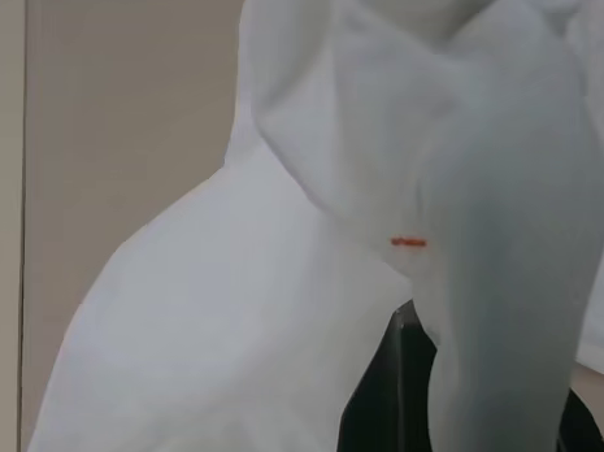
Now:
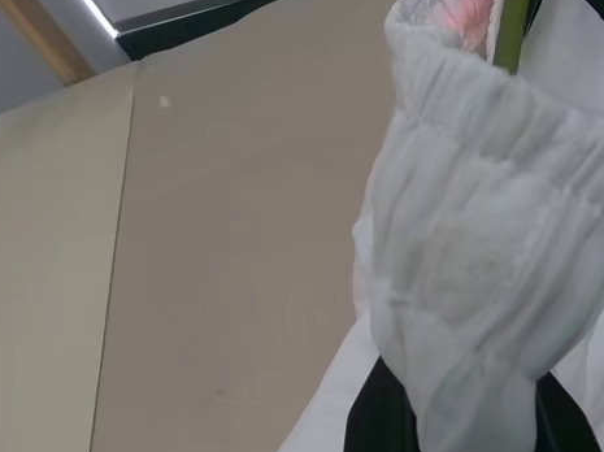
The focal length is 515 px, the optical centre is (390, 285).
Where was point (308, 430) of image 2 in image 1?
[245, 48]
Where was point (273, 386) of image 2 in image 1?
[211, 17]
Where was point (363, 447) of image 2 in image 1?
on the gripper
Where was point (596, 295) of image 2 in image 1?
moved
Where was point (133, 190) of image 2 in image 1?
out of view
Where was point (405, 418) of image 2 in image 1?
on the gripper
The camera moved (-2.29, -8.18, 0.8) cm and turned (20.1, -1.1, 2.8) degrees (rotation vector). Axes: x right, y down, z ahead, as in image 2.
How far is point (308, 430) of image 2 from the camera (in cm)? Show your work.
Same point in image 1: (245, 48)
Lens distortion: small
Corrected for the turn = (245, 48) rotated by (-20.1, 1.1, -2.8) degrees = (262, 250)
Parallax in y = 250 - 430 = -180 px
Pixels from centre = 250 - 285 = -35 px
Depth = (focal length · move down - pixels from centre · move ahead) / parallax = (515 · (-8.18) - (-35) · 0.8) / (-180) = (-4212.7 - (-28)) / (-180) = -4184.7 / (-180) = 23.2 cm
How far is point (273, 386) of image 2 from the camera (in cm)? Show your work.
Same point in image 1: (211, 17)
Lens distortion: small
Corrected for the turn = (211, 17) rotated by (-20.1, 1.1, -2.8) degrees = (233, 227)
Parallax in y = 227 - 386 = -159 px
Pixels from centre = 227 - 285 = -58 px
Depth = (focal length · move down - pixels from centre · move ahead) / parallax = (515 · (-8.18) - (-58) · 0.8) / (-159) = (-4212.7 - (-46.4)) / (-159) = -4166.3 / (-159) = 26.2 cm
